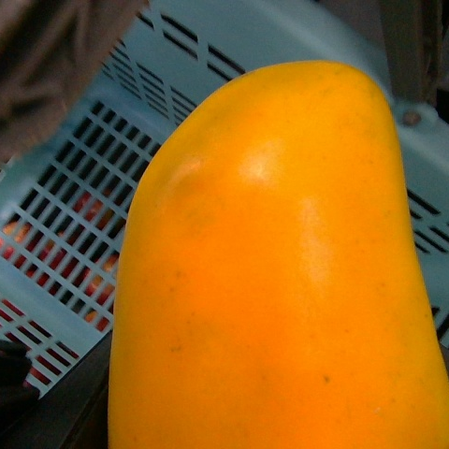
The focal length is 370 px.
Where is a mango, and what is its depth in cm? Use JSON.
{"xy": [273, 320], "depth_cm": 5.9}
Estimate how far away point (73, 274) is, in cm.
34.0
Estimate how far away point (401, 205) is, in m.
0.069
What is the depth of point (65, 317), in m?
0.334
